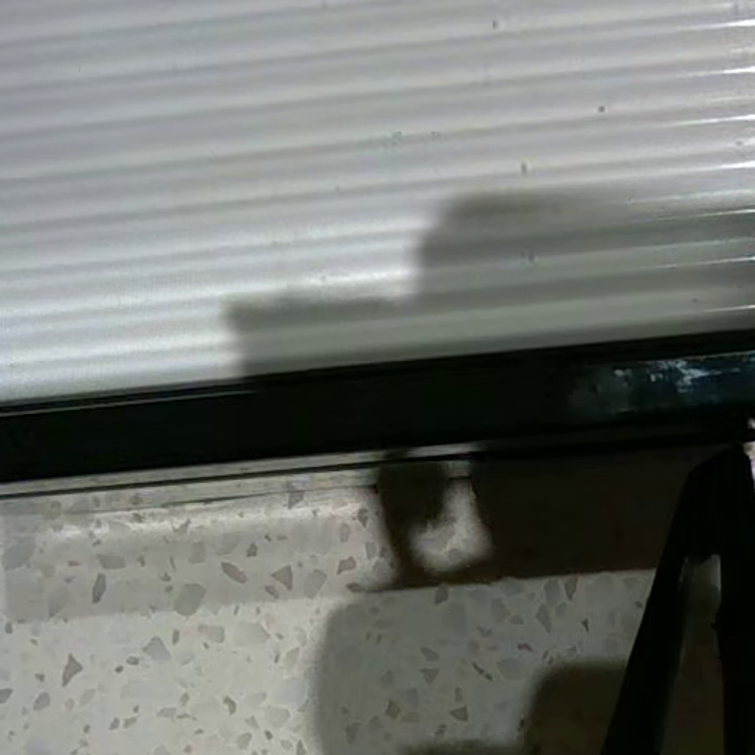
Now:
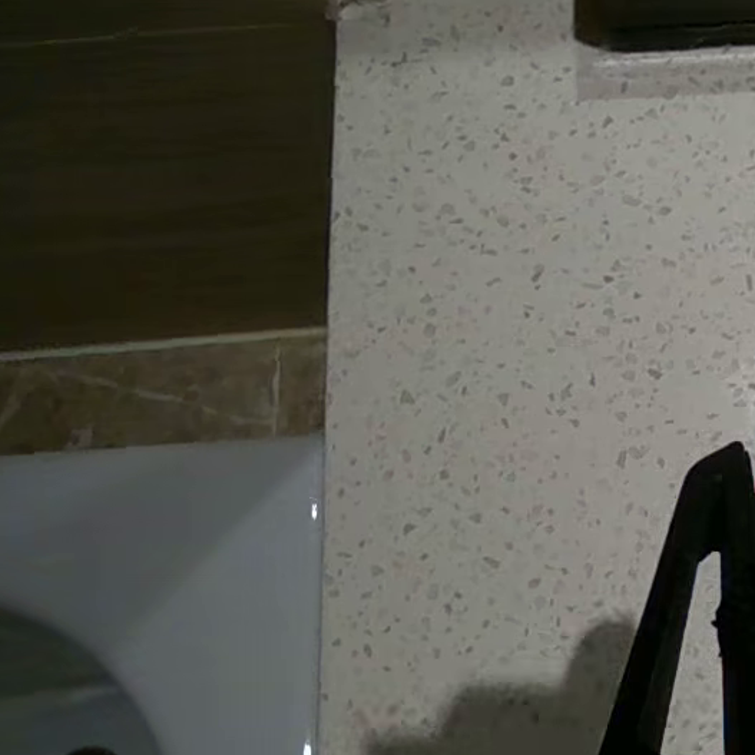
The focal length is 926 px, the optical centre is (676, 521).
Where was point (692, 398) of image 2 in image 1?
out of view
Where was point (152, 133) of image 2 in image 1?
out of view
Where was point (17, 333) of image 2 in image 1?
out of view
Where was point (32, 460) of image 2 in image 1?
out of view
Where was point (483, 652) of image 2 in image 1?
out of view
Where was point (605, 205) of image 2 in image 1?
out of view
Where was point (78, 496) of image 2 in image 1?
out of view
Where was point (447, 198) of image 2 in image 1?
out of view
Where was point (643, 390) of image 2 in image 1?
out of view
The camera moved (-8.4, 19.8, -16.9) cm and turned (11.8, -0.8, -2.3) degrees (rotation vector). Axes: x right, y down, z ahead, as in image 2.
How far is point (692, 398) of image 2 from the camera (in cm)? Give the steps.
In image 1: out of view, so can't triangulate
Estimated depth ≈ 30.4 cm
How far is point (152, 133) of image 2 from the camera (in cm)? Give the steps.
In image 1: out of view, so can't triangulate
Estimated depth ≈ 39.2 cm
